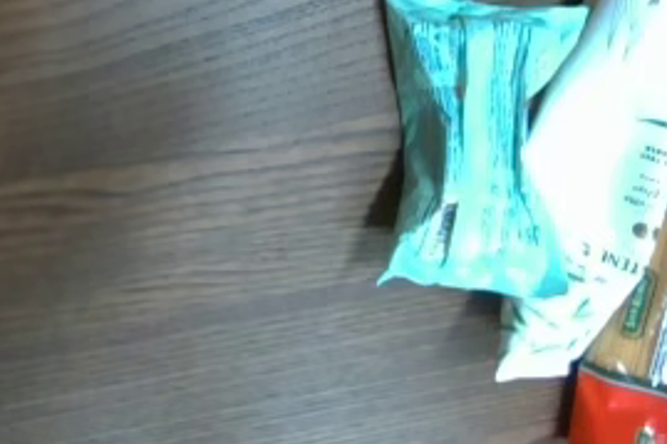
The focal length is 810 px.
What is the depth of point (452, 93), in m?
0.326
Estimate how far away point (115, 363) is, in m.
0.357
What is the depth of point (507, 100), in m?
0.326
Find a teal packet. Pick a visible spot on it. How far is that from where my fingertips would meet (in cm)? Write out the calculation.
Where the fingertips would meet: pixel (242, 407), depth ≈ 9.5 cm
Teal packet: pixel (477, 53), depth ≈ 32.4 cm
Forward = object depth − fingertip depth = 32.4 − 9.5 = 22.9 cm
Right of the fingertips ≈ 9.2 cm
Down from the fingertips ≈ -6.2 cm
Distance = √(forward² + right² + down²) = √(22.9² + 9.2² + (-6.2)²) = 25.4 cm
